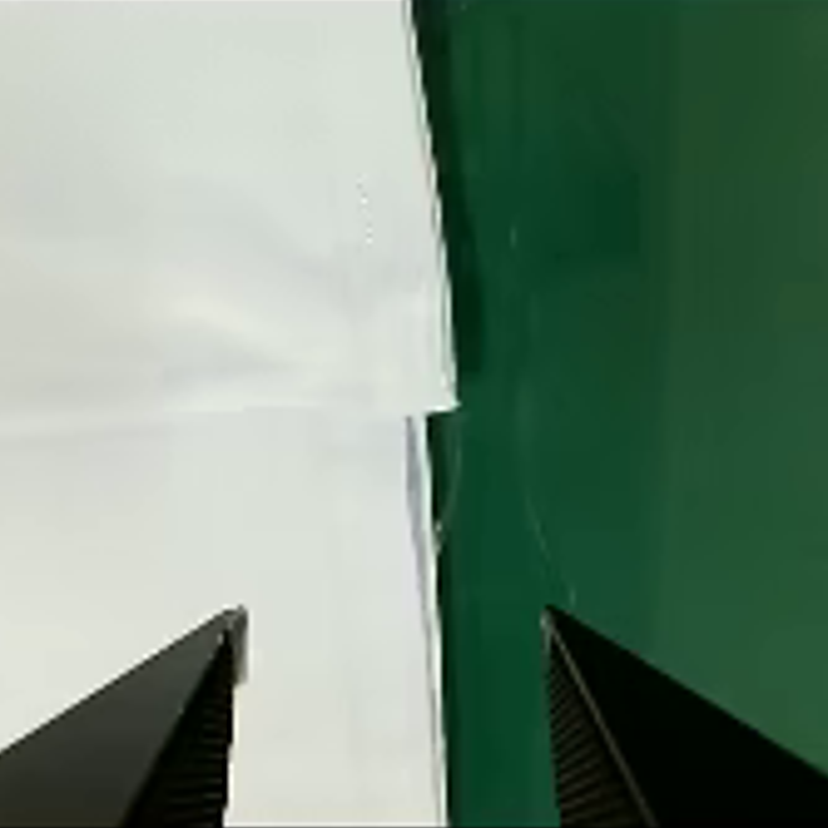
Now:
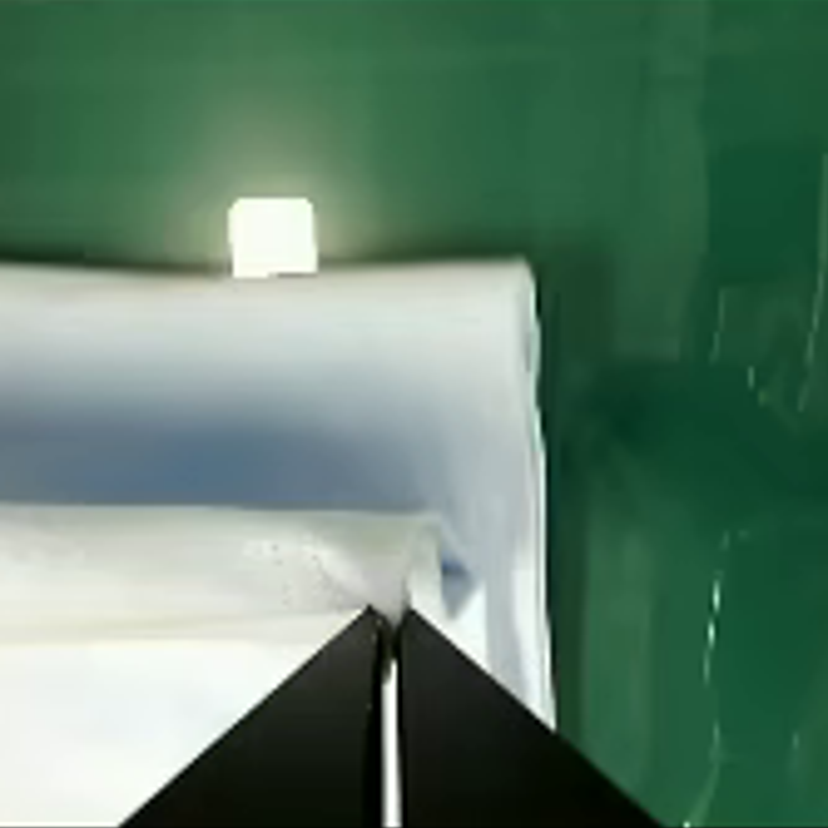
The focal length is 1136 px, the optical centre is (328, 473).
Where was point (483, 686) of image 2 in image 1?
on the gripper
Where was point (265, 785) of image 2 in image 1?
on the gripper
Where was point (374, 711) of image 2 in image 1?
on the gripper
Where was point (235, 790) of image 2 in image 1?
on the gripper
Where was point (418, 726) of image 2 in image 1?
on the gripper
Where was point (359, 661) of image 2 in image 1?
on the gripper
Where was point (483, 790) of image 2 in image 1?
on the gripper
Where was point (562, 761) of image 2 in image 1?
on the gripper
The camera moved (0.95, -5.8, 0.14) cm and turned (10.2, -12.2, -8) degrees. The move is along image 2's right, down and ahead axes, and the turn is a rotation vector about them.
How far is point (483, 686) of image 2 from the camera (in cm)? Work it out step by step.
Match in image 1: it moves with the camera, so can't triangulate
Estimated depth ≈ 13.8 cm
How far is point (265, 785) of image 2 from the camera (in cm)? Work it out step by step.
Match in image 1: it moves with the camera, so can't triangulate
Estimated depth ≈ 11.1 cm
